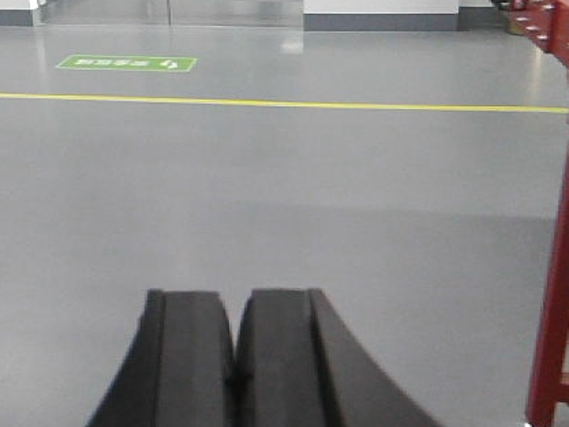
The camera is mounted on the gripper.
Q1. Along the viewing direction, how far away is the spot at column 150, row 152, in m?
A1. 2.475 metres

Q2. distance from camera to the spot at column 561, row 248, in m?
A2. 1.160 metres

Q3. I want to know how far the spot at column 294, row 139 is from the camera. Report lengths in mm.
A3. 2565 millimetres

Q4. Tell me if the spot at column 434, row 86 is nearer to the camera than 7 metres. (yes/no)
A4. yes

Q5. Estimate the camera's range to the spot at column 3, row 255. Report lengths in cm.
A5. 184.3 centimetres

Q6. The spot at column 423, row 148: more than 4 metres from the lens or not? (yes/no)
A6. no

